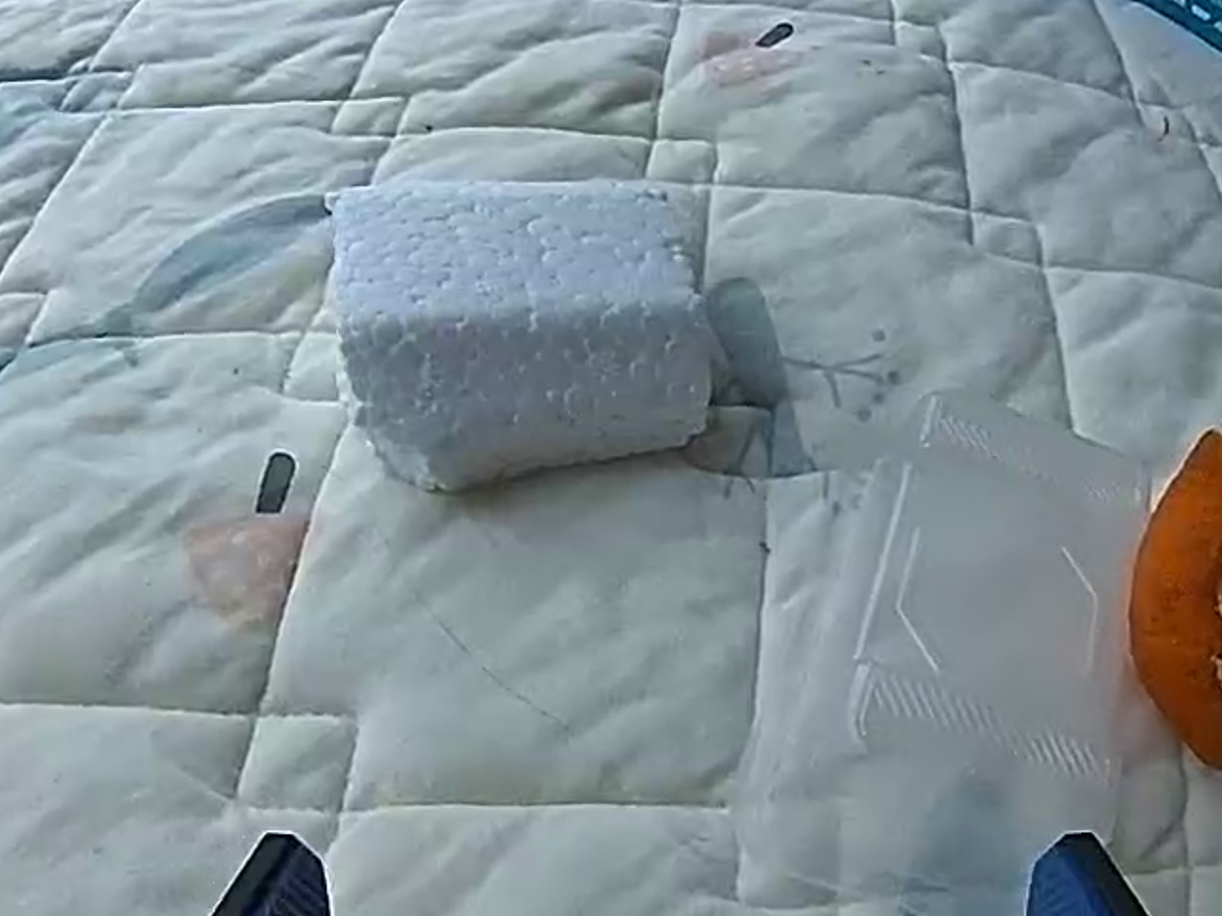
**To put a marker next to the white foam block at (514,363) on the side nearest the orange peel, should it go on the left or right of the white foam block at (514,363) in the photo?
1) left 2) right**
2

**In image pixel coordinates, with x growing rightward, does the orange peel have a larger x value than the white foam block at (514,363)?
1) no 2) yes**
2

